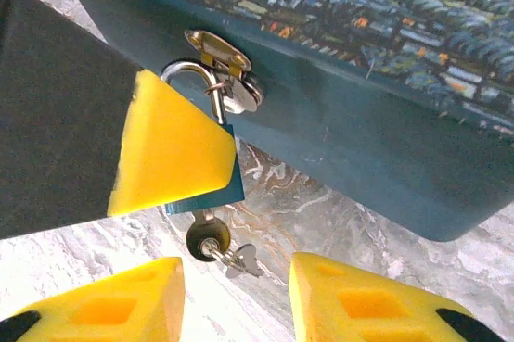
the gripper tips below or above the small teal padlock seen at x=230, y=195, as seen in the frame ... below
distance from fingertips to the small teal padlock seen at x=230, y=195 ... 2.6 cm
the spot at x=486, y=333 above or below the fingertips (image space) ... below
